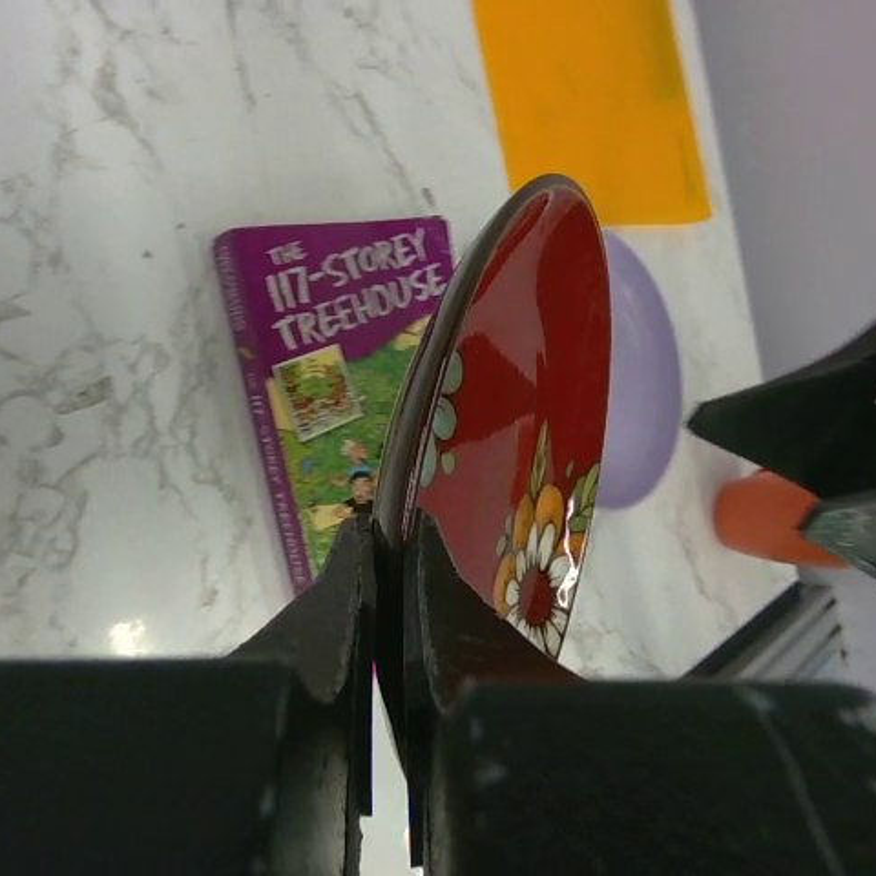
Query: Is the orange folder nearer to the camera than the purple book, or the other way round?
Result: The purple book, it seems.
